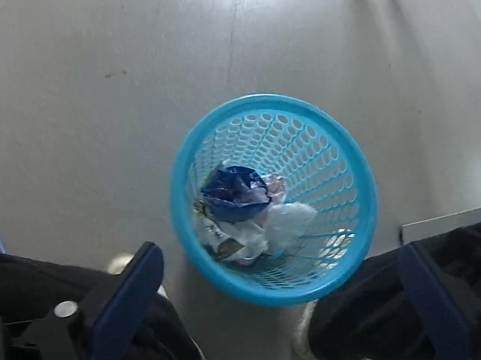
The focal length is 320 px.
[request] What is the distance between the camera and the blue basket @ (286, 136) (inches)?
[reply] About 18.8 in
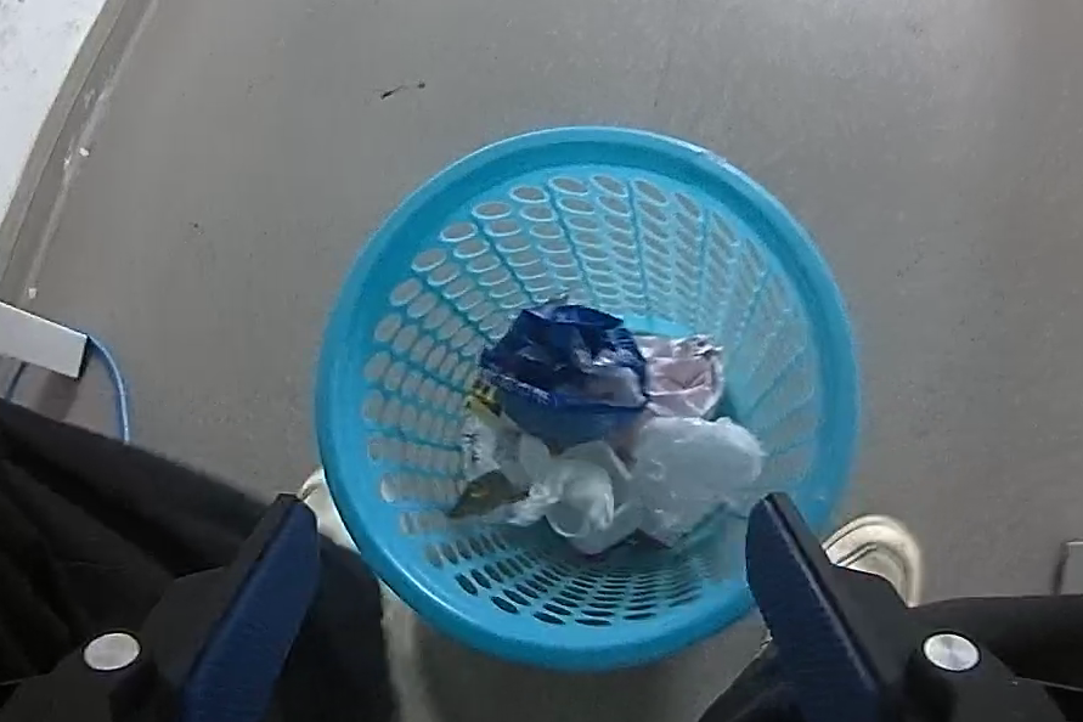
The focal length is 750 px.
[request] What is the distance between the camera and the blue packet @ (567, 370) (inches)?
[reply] About 18.4 in
